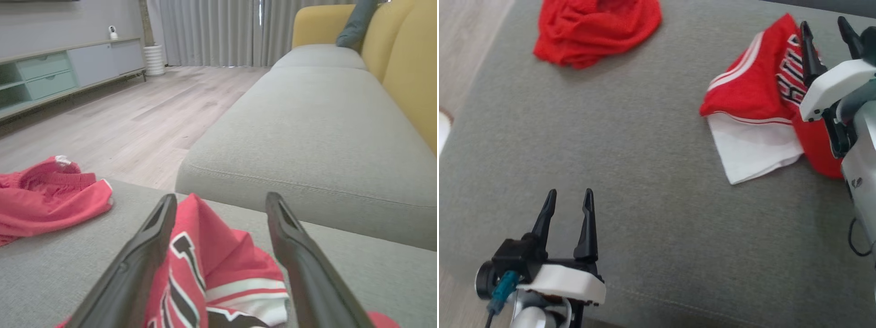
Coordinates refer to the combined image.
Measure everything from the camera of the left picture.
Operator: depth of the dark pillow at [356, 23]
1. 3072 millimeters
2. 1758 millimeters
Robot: 2
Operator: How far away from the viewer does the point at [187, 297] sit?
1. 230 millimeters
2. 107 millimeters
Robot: 2
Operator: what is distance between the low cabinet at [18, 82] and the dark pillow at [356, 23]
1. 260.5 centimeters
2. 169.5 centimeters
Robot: 1
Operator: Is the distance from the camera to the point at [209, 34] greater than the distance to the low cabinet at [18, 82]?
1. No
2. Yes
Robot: 2
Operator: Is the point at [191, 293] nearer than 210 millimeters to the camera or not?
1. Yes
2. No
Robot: 1
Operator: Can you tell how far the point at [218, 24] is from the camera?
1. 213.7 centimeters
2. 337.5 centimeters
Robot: 2
